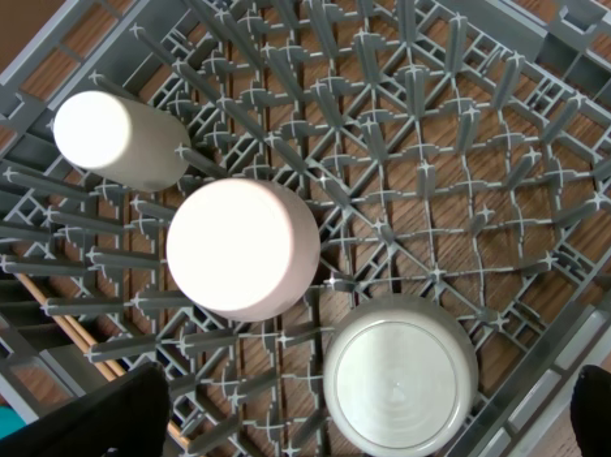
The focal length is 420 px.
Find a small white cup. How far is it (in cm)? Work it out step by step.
Location: (119, 137)
Opposite edges: (106, 178), (137, 102)
Span in the image = sqrt((137 - 106)**2 + (178 - 102)**2) = 82 px
Actual span ~ 6.2 cm
Distance from the camera = focal length * actual span / span in the image = 420 * 6.2 / 82 = 31.8 cm
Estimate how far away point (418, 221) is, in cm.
38.0
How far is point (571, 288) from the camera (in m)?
0.356
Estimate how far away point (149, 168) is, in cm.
33.7
